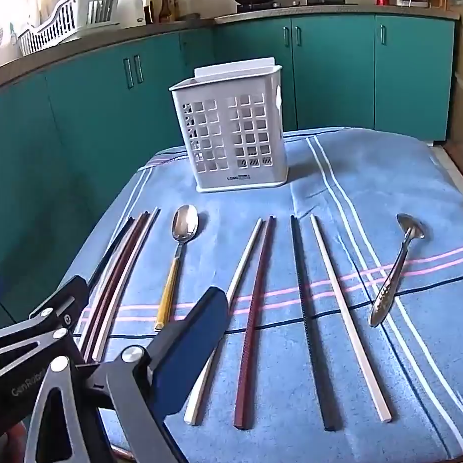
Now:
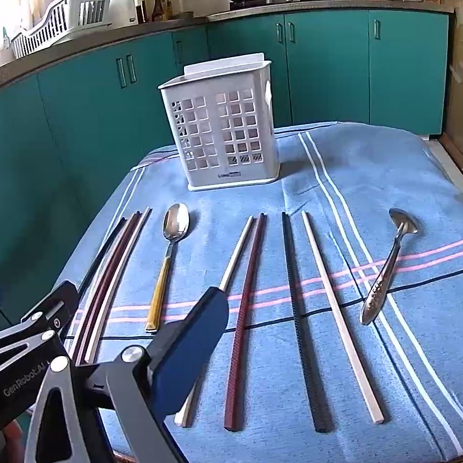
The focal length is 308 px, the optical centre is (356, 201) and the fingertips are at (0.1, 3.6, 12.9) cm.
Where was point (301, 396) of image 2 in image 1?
[311, 395]
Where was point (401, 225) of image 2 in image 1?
[409, 231]
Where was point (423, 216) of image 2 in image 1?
[430, 221]
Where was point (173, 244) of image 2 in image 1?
[182, 245]
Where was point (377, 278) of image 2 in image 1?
[385, 282]
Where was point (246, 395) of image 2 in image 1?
[256, 394]
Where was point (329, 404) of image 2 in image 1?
[338, 403]
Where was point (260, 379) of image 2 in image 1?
[270, 379]
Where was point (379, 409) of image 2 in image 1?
[387, 408]
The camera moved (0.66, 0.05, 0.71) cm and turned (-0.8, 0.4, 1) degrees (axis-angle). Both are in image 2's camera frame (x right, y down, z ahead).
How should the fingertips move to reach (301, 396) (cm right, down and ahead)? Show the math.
Same point in image 1: (311, 395)
Lens distortion: too large to triangulate
Estimated depth ≈ 17.5 cm
Right of the camera ≈ -3.7 cm
Down from the camera ≈ 13.2 cm
From the fingertips = (right, down, depth) − fingertips = (-3.7, 13.2, 17.5) − (0.1, 3.6, 12.9) = (-3.8, 9.6, 4.6) cm
Would the fingertips close on that exact spot? no
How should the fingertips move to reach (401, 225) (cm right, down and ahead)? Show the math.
Same point in image 1: (409, 231)
Lens distortion: small
With the camera's turn undone = (409, 231) rotated by (0.8, -0.4, -1) degrees = (407, 226)
Disparity in x = 407 − 401 = 6 px, too small to triangulate
Estimated depth ≈ 30.7 cm
Right of the camera ≈ 4.6 cm
Down from the camera ≈ 2.5 cm
From the fingertips = (right, down, depth) − fingertips = (4.6, 2.5, 30.7) − (0.1, 3.6, 12.9) = (4.5, -1.1, 17.8) cm
Would the fingertips close on that exact spot? no
